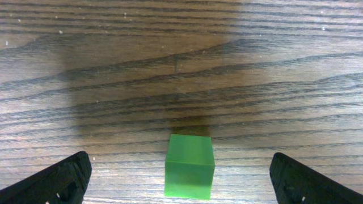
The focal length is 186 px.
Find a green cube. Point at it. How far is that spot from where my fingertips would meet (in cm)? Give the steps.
Where the fingertips would meet: at (181, 160), depth ≈ 9.9 cm
Green cube: at (190, 166), depth ≈ 9.5 cm
Ahead = object depth − fingertip depth = 9.5 − 9.9 = -0.4 cm
Right of the fingertips ≈ 0.5 cm
Down from the fingertips ≈ 0.1 cm
Straight-line distance = √(ahead² + right² + down²) = √((-0.4)² + 0.5² + 0.1²) = 0.6 cm
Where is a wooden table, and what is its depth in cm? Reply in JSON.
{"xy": [181, 68], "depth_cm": 10.2}
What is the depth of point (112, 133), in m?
0.122
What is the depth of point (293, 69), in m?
0.099
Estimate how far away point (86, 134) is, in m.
0.124
